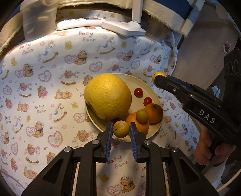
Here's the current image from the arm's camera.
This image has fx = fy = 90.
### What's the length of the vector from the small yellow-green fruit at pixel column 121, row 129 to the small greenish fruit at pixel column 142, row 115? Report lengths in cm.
6.0

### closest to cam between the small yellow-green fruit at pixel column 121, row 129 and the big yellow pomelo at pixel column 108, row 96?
small yellow-green fruit

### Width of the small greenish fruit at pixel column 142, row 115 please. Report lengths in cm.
2.2

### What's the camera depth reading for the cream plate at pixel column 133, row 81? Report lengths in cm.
27.8

